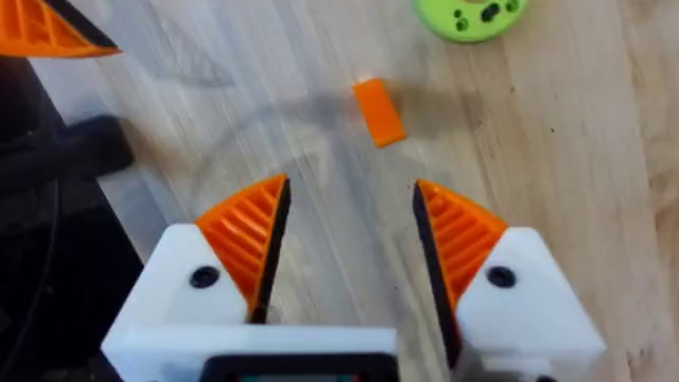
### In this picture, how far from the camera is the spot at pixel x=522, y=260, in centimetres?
around 14.6 centimetres

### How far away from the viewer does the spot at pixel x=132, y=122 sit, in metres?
around 0.323 metres

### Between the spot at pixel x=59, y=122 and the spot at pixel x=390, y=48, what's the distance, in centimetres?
around 27.9 centimetres

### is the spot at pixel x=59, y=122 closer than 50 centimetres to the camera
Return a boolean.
true

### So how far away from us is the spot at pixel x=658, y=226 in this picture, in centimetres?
around 35.3 centimetres

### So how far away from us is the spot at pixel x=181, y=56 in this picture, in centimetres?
around 31.0 centimetres

